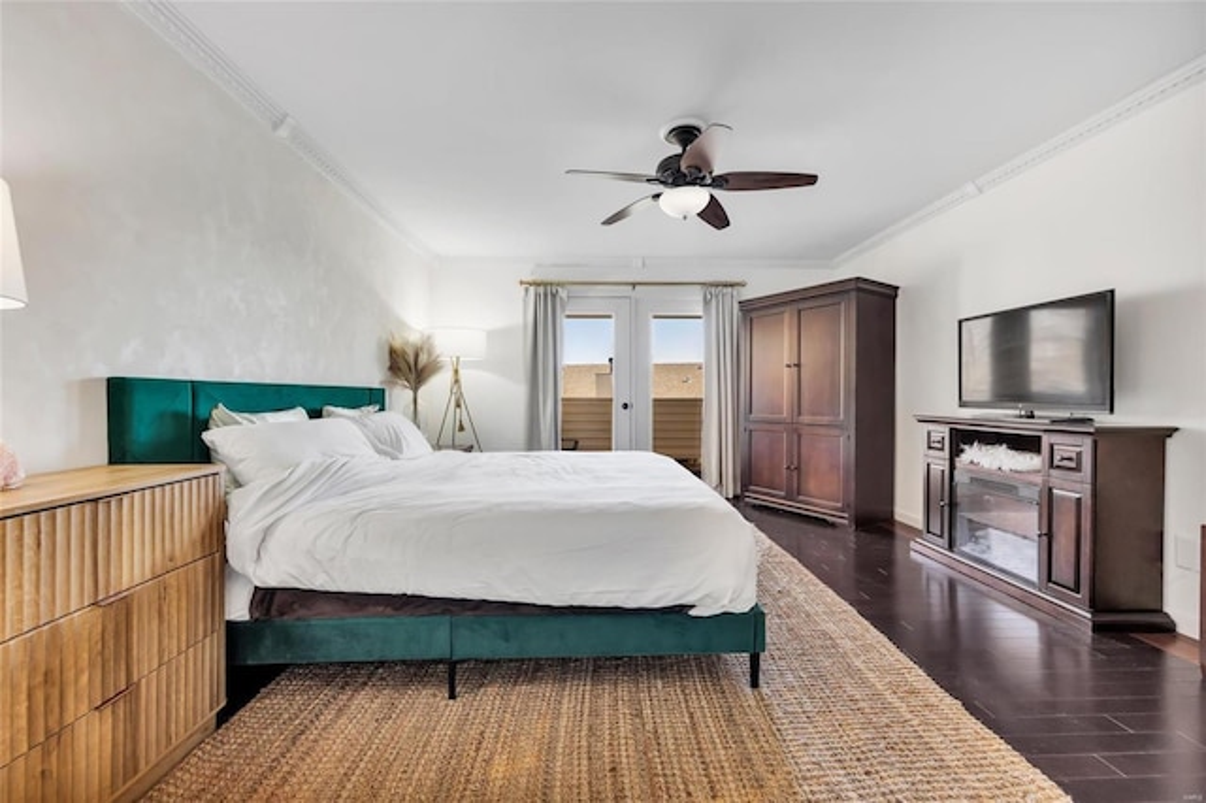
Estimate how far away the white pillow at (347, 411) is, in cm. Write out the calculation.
Endpoints: (321, 411), (380, 410)
True span ≈ 34.5 cm
Span in pixels = sqrt((380 - 321)^2 + (411 - 410)^2) = 59 px
Focal length ≈ 500 px
Depth = focal length * true span / span in pixels = 500 * 34.5 / 59 = 292.4 cm
